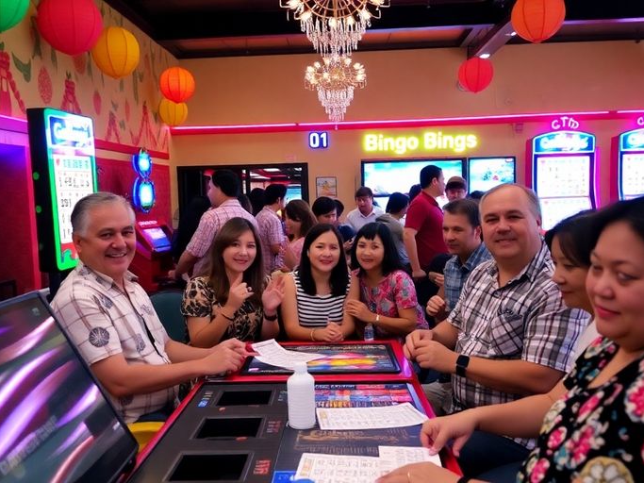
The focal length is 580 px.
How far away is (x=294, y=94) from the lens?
837cm

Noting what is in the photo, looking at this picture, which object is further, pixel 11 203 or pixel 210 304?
pixel 11 203

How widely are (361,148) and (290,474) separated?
7328 millimetres

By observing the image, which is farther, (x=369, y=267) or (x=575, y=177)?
(x=575, y=177)

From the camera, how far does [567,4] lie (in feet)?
21.2

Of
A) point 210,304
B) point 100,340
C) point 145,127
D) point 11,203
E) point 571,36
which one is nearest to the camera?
point 100,340

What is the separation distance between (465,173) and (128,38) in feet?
15.4

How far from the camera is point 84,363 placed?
142 centimetres

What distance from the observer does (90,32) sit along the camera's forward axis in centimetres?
422

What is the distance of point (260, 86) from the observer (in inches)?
330

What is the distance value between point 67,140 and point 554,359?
8.71 ft

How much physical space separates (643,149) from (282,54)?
16.5 feet

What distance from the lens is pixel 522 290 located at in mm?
2102

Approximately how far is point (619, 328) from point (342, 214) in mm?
7455

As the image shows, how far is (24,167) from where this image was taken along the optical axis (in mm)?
4060

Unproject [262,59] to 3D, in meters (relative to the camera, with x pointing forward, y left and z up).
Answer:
(8.37, 0.86, 2.63)

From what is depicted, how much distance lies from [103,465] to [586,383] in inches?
40.3

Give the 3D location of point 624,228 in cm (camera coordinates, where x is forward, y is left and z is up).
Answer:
(100, -51, 2)

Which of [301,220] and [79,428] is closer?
[79,428]

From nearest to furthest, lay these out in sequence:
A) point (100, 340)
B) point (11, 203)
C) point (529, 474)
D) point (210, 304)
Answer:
point (529, 474) → point (100, 340) → point (210, 304) → point (11, 203)

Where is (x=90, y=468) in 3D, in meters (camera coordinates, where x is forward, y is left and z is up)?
(1.21, 0.49, -0.48)

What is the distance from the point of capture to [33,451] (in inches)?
43.1

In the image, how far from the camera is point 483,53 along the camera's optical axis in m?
7.58
